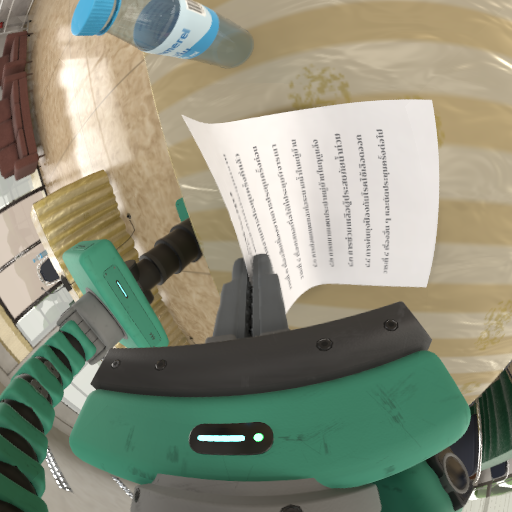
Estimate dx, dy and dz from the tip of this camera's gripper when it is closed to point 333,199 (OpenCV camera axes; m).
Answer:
(0.082, -0.068, 0.064)

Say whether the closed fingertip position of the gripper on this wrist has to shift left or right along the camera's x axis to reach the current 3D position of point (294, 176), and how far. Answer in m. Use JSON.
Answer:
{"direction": "right", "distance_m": 0.040}

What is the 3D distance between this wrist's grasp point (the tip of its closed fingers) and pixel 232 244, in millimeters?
169

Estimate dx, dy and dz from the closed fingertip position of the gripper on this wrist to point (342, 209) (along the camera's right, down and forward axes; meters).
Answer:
(0.092, -0.057, 0.064)

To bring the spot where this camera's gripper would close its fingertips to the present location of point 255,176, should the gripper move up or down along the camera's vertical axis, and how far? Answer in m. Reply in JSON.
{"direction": "up", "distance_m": 0.079}

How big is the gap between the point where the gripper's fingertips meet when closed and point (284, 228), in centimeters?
8.9

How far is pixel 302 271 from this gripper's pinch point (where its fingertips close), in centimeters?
12.5

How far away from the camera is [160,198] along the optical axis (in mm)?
1427

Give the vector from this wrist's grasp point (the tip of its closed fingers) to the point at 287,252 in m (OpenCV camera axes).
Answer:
(0.036, -0.012, 0.086)

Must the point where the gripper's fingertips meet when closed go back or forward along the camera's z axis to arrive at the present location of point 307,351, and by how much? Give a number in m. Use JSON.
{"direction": "back", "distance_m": 0.098}

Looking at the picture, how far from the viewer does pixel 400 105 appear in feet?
0.45

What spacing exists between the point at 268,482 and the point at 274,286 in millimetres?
88

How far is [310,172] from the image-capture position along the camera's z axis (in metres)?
0.21

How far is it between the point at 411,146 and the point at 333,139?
0.08 meters

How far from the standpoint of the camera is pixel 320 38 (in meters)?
0.13

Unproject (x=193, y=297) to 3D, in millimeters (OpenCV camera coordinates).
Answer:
(-559, 371, 1897)

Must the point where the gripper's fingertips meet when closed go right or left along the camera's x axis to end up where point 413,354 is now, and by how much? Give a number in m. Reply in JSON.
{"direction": "right", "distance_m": 0.042}

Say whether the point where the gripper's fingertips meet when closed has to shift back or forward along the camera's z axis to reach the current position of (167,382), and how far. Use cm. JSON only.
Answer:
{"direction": "back", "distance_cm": 9.9}

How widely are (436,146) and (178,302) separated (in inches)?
88.23

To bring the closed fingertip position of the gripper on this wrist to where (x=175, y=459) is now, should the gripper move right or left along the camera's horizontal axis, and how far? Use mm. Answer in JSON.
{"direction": "left", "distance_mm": 16}
